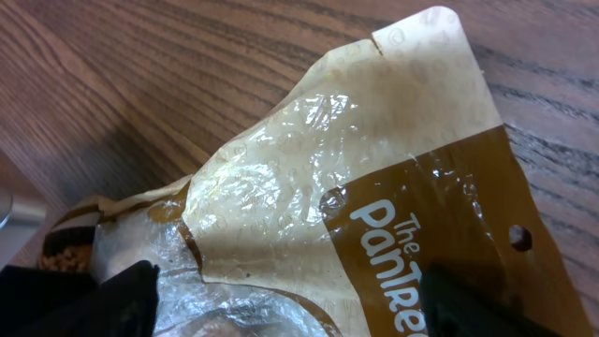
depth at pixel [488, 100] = 9.4 cm
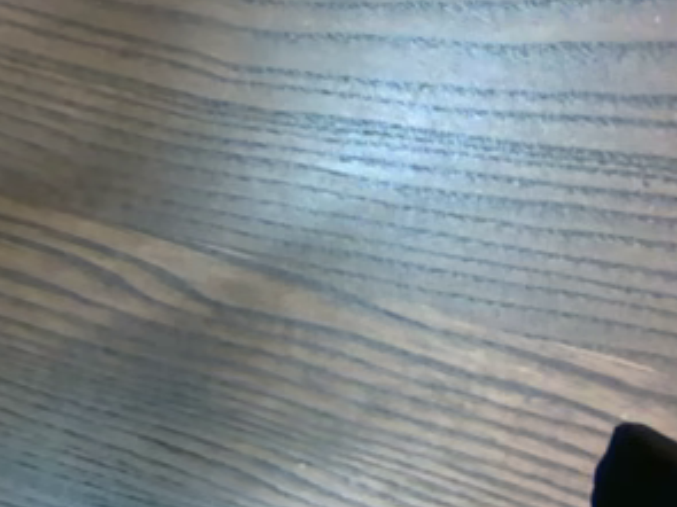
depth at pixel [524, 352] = 22.4 cm
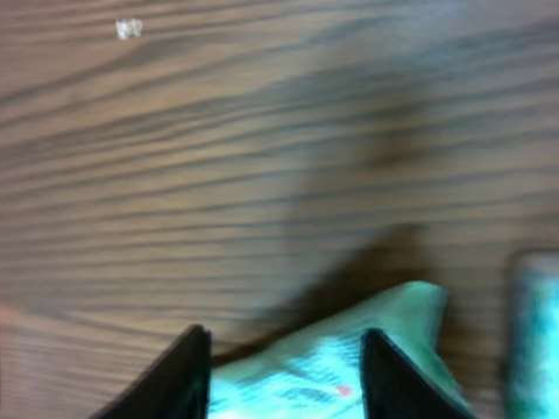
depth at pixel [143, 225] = 16.7 cm
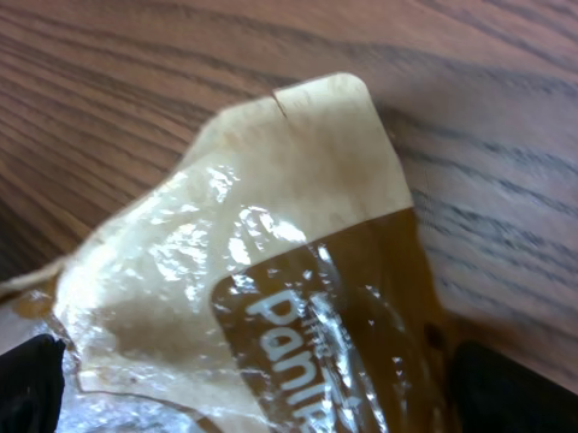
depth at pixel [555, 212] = 10.8 cm
